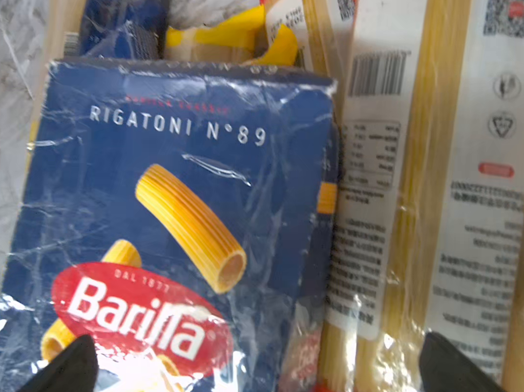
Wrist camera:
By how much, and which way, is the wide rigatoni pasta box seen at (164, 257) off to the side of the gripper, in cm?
3.8 cm left.

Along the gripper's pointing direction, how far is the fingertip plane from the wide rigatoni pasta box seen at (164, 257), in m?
0.045 m.

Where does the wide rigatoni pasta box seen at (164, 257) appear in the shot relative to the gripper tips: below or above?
Above.

